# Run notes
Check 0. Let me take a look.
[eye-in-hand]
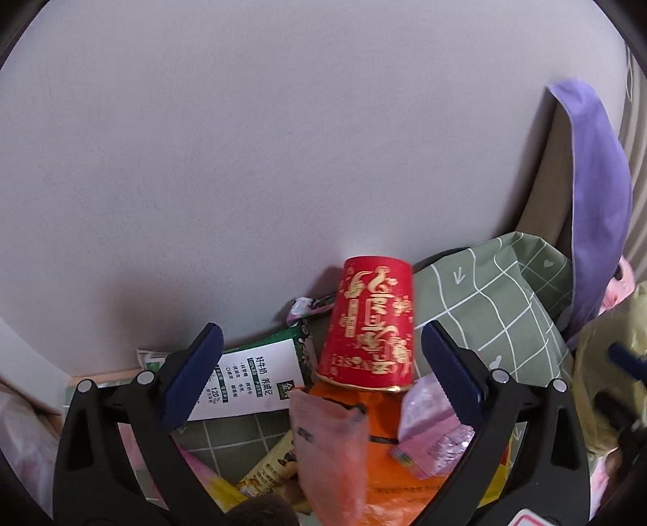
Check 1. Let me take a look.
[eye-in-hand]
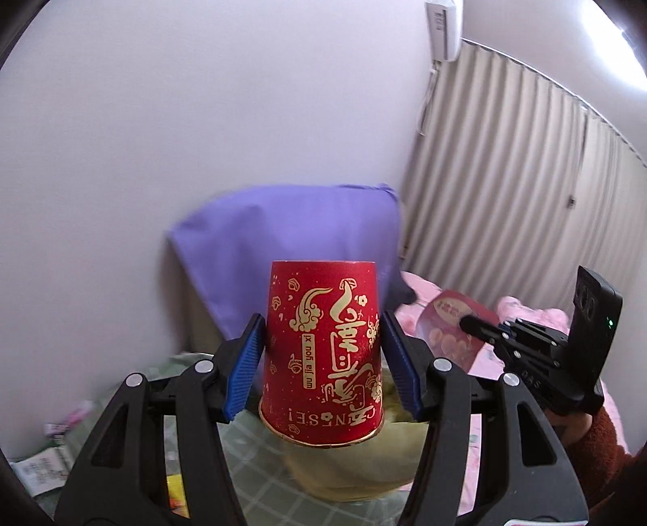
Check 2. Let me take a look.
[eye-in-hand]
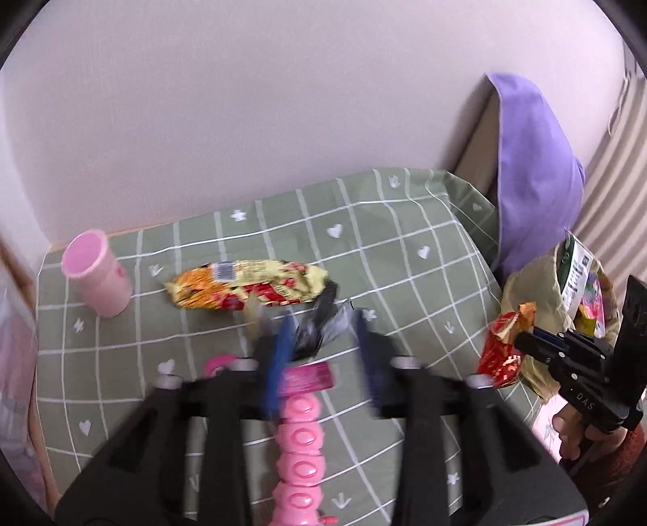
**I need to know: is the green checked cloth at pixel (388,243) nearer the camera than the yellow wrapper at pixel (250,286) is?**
No

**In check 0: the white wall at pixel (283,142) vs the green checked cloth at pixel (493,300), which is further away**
The green checked cloth

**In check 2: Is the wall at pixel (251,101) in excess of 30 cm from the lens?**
No

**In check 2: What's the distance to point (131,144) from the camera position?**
16.0 cm

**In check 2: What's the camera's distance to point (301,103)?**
20.6 cm

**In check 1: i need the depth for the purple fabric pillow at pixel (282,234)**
34.2 cm

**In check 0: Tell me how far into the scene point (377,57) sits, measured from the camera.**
8.5 cm

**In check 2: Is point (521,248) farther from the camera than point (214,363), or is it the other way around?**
Point (521,248)

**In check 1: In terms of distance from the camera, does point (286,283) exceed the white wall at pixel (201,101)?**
No

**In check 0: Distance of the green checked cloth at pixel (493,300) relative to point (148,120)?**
25.9 cm

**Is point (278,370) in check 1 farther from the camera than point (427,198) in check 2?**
No

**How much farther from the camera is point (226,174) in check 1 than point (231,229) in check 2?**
5.7 cm

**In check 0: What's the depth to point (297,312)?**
17.7 cm

